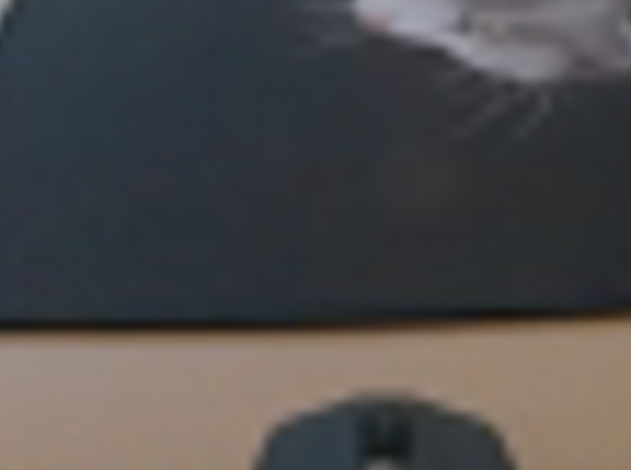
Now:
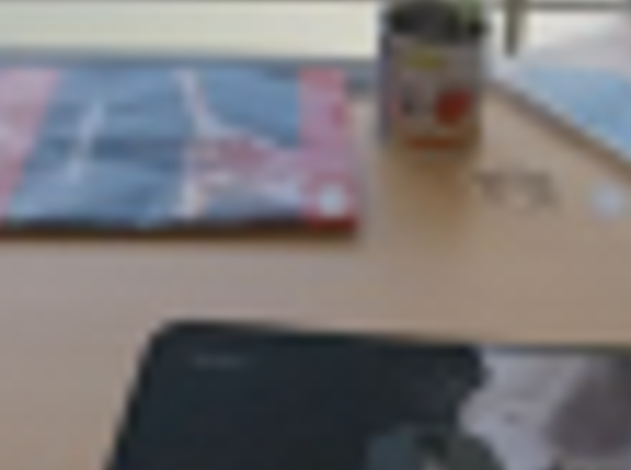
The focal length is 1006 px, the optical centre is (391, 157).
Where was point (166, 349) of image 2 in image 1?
out of view
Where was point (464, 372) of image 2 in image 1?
out of view
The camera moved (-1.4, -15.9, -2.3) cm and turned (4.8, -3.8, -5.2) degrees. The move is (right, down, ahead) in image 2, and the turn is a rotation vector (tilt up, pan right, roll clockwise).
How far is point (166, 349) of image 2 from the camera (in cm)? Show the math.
Match in image 1: out of view, so can't triangulate
Estimated depth ≈ 48.9 cm
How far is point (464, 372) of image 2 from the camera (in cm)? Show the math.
Match in image 1: out of view, so can't triangulate
Estimated depth ≈ 48.6 cm
